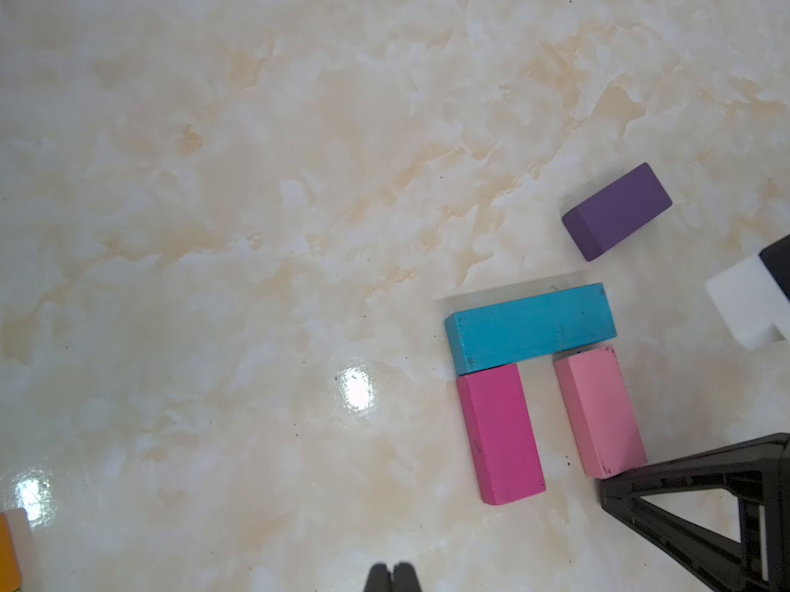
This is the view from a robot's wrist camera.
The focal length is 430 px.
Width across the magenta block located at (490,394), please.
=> 3.2 cm
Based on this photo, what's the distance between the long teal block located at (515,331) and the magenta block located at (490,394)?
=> 3.4 cm
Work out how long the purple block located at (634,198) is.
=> 6.3 cm
